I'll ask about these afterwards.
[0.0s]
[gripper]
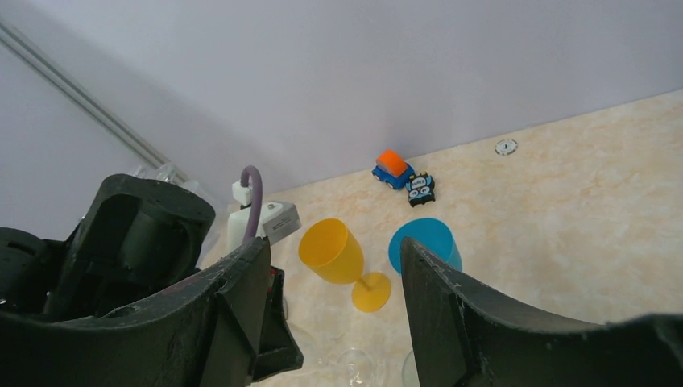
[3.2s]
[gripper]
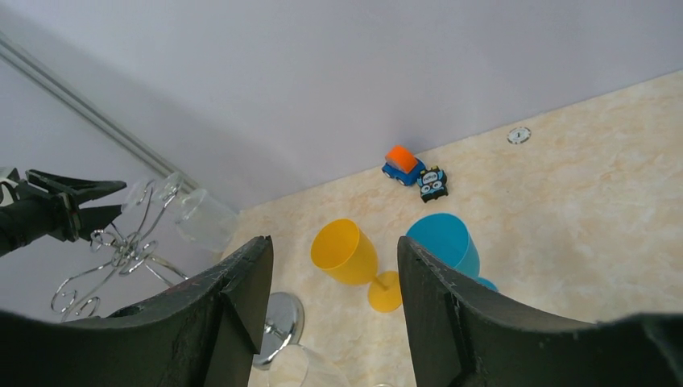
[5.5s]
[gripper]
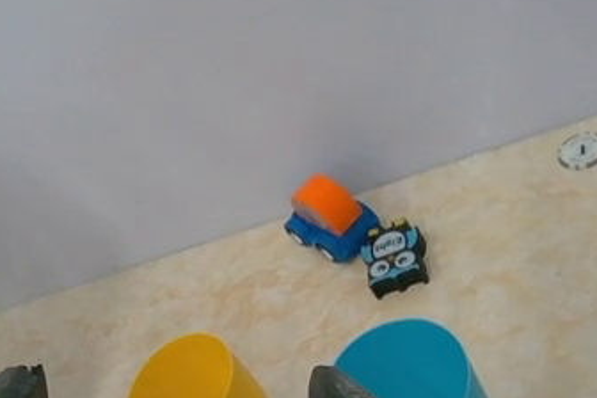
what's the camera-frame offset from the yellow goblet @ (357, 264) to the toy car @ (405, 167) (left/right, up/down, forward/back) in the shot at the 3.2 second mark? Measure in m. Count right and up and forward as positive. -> +0.102, +0.149, +0.206
